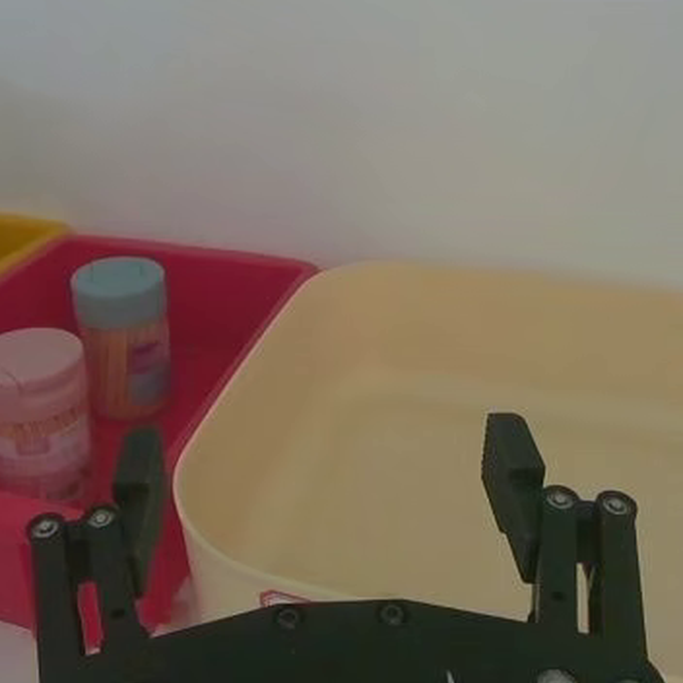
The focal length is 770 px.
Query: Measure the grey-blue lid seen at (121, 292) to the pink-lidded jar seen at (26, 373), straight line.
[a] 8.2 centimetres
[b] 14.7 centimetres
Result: [a]
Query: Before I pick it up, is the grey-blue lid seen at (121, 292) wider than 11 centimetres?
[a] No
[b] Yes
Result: [a]
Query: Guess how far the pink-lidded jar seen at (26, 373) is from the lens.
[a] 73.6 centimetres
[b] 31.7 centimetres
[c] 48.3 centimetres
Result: [b]
